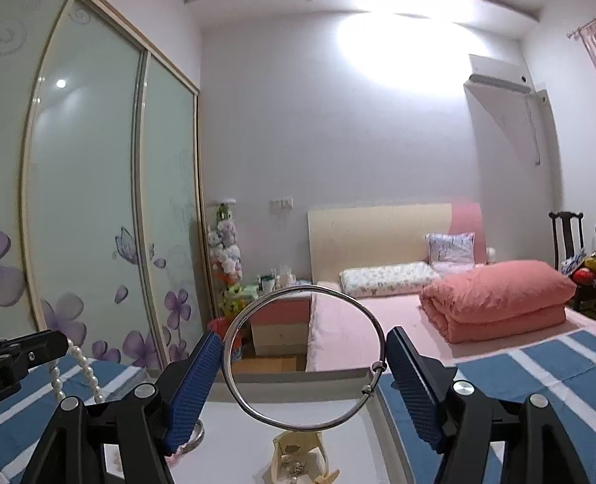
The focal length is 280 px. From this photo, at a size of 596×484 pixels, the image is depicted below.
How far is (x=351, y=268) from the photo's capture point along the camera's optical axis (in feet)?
6.976

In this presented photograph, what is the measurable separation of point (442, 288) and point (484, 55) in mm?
2652

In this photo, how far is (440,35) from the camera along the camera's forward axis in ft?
6.581

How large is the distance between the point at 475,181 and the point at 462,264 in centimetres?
78.2

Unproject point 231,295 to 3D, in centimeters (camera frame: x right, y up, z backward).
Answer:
(-50.2, -39.9, -206.6)

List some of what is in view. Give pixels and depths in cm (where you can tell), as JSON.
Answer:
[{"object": "thin silver bangle", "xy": [302, 358]}, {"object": "bed", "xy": [465, 310], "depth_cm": 92.9}, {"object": "yellow watch", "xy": [300, 470], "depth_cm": 19.3}]

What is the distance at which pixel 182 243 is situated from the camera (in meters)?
1.934

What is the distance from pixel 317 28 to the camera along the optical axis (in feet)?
6.980

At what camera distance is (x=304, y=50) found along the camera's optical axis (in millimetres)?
2154

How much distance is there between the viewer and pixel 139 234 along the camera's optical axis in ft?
4.692

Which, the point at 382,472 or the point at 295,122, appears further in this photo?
the point at 295,122

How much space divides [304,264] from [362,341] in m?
1.155

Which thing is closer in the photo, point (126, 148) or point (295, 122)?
point (126, 148)

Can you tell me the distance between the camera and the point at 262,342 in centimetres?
196.1

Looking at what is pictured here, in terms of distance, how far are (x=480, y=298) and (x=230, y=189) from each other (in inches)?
77.06

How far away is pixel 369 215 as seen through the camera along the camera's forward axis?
212.2 cm

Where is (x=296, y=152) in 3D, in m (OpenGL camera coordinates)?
(-0.013, 0.718, -2.209)

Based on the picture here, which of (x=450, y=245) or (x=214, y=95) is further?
(x=214, y=95)
